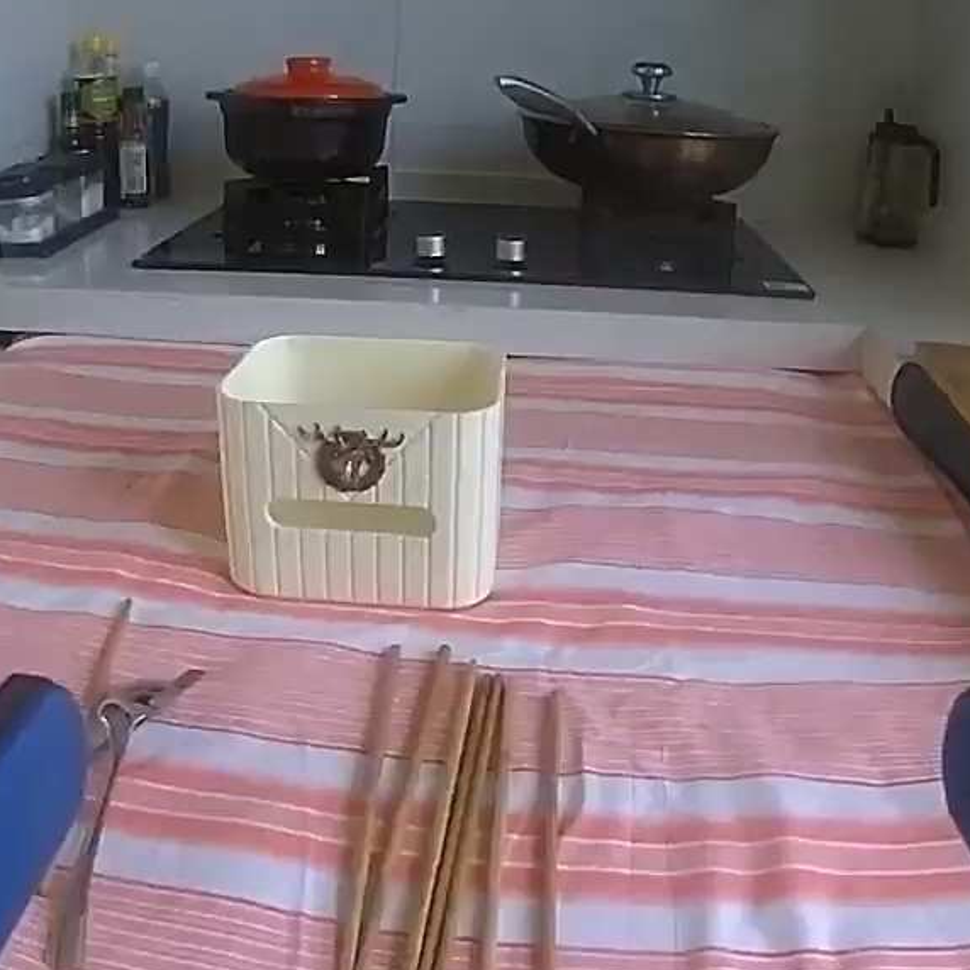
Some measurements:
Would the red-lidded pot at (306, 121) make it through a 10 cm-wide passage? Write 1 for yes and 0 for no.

0

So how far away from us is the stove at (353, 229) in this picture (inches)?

I'd say 49.2 in.

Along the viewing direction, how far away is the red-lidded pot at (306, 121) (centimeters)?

121.1 cm from the camera.

